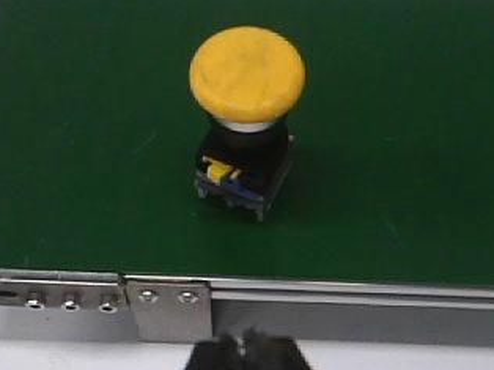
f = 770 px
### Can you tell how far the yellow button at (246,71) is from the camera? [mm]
259 mm

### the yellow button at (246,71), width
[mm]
39 mm

